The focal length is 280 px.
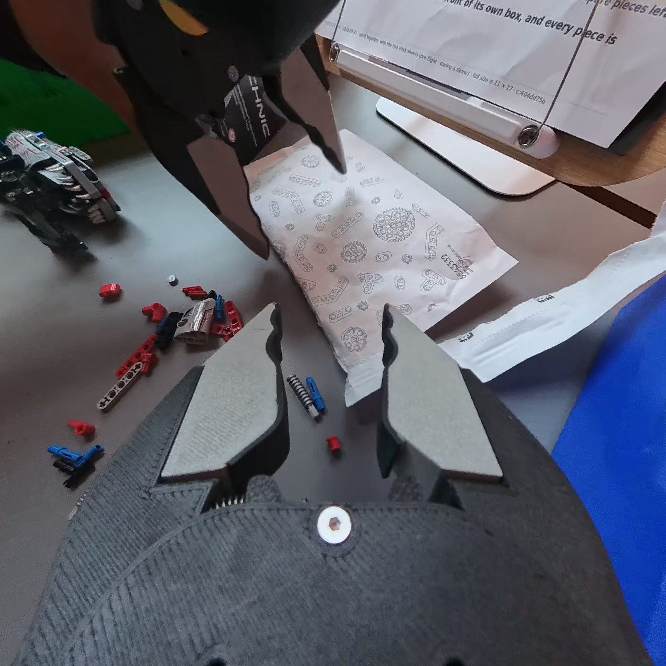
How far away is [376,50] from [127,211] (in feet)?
0.92

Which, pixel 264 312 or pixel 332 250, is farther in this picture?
pixel 332 250

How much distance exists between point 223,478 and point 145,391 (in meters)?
0.18

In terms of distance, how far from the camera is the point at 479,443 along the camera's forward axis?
0.07 meters

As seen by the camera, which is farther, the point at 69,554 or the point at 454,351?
the point at 454,351

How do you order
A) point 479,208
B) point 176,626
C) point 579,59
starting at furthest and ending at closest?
point 479,208, point 579,59, point 176,626

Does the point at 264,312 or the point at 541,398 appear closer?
the point at 264,312

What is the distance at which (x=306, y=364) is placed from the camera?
20.2cm

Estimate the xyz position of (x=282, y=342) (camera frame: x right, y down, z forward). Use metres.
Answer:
(-0.038, 0.007, 0.211)

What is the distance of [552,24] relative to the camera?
168 mm

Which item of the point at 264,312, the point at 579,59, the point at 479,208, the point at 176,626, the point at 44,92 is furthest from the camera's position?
the point at 44,92

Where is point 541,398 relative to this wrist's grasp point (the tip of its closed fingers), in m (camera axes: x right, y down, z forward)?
(0.134, 0.056, 0.026)

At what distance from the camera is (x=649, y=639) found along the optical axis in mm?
60

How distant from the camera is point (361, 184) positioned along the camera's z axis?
25.4cm

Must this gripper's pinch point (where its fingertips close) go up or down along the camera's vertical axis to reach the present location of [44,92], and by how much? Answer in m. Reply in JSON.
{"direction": "up", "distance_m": 0.248}

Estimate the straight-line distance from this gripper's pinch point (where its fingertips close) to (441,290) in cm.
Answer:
9.5

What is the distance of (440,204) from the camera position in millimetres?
226

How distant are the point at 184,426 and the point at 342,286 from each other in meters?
0.16

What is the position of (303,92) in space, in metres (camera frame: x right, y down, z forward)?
(-0.018, -0.148, 0.172)

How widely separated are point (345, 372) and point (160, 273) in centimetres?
19.1

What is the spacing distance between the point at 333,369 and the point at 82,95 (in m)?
0.43

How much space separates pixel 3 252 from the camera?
0.28 meters

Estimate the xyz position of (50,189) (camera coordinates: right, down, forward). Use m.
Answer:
(-0.257, -0.131, 0.254)

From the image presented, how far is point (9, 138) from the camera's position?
266 mm

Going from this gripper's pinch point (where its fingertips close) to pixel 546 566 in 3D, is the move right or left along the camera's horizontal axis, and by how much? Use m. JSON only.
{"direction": "right", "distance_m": 0.037}

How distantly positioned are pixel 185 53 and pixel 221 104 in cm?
2.2

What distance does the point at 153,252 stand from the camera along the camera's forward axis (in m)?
0.26
